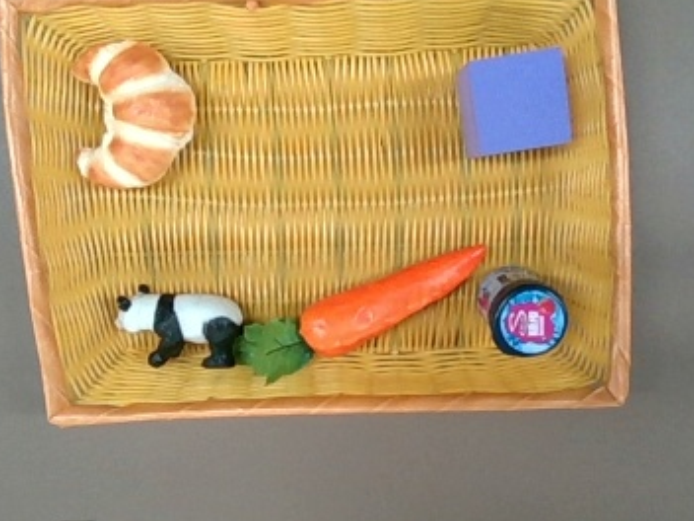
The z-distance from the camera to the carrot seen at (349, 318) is 53.1 centimetres.
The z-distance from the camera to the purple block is 48.3 centimetres.
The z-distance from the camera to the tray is 55.2 centimetres.
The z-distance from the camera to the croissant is 49.7 centimetres.
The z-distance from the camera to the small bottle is 47.9 centimetres.
